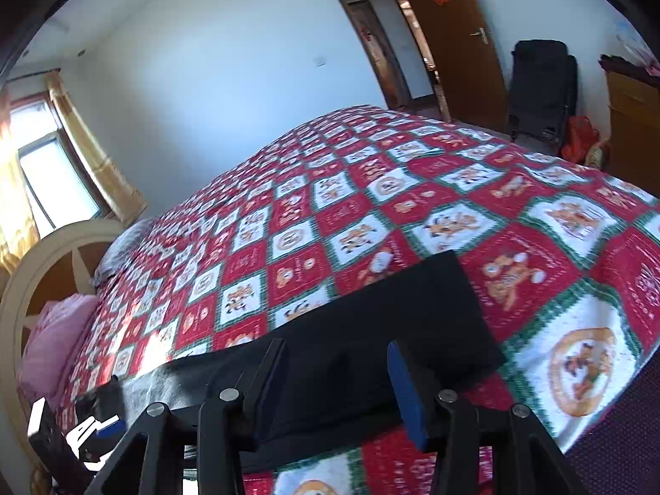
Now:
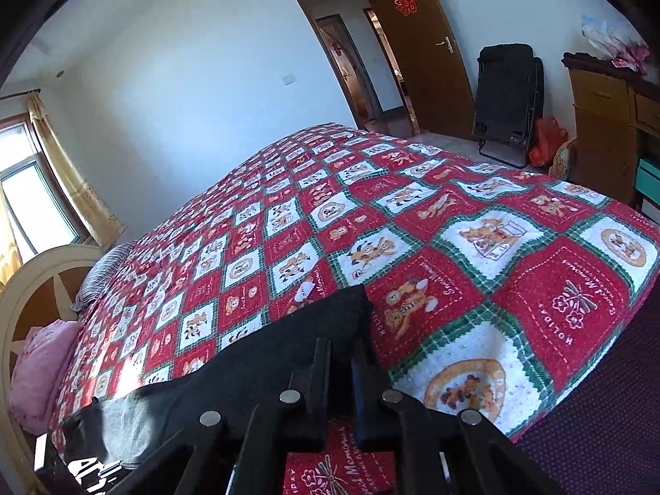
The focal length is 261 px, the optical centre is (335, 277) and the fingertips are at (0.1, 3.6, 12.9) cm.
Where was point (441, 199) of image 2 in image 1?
[513, 180]
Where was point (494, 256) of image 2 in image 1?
[582, 236]
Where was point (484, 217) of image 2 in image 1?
[561, 201]
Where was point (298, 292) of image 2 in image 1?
[373, 262]
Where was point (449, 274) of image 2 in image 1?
[548, 249]
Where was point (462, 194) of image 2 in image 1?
[532, 178]
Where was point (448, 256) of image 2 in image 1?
[542, 232]
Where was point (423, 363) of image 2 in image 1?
[543, 332]
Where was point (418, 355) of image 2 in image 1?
[536, 324]
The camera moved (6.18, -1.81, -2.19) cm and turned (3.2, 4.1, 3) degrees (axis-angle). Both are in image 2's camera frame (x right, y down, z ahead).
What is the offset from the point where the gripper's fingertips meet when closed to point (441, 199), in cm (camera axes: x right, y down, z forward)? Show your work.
Same point in image 1: (513, 180)
Lens distortion: too large to triangulate
Depth by eye ≈ 28.6 cm
Right of the camera ≈ 12.7 cm
Down from the camera ≈ -9.4 cm
From the fingertips = (right, down, depth) - fingertips = (12.7, -9.4, 28.6) - (0.1, 3.6, 12.9) = (12.6, -13.0, 15.7) cm
Between the fingers? no
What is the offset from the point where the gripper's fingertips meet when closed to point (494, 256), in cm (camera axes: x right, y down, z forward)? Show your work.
Same point in image 1: (582, 236)
Lens distortion: too large to triangulate
Depth by eye ≈ 16.9 cm
Right of the camera ≈ 11.9 cm
Down from the camera ≈ -1.6 cm
From the fingertips = (right, down, depth) - fingertips = (11.9, -1.6, 16.9) - (0.1, 3.6, 12.9) = (11.8, -5.2, 4.0) cm
Between the fingers? no
